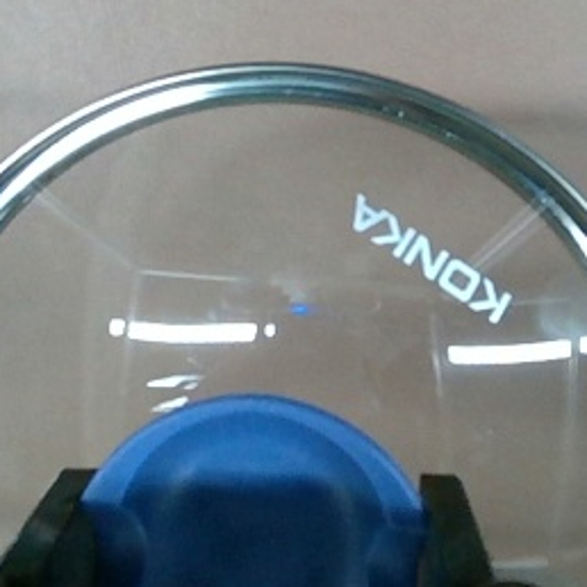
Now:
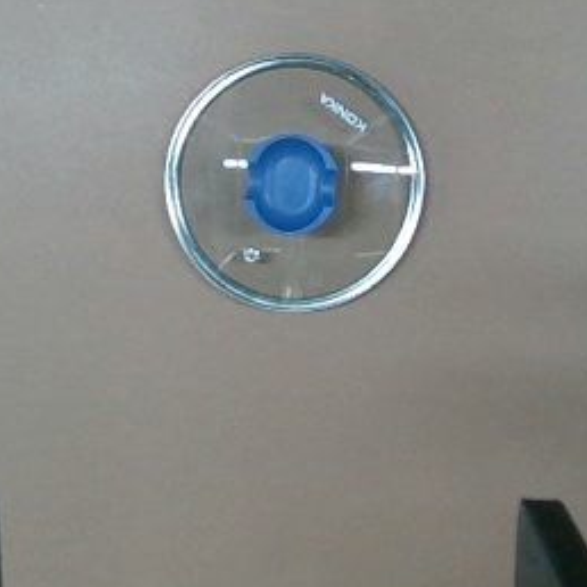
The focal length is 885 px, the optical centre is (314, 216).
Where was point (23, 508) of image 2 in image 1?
out of view
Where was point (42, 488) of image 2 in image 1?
out of view
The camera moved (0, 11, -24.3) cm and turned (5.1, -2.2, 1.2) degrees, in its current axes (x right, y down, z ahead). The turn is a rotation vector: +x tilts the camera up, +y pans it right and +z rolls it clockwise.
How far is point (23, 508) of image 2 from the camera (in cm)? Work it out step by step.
Match in image 1: out of view, so can't triangulate
Depth ≈ 61.5 cm
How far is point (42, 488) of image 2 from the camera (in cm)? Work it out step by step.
Match in image 1: out of view, so can't triangulate
Depth ≈ 61.4 cm
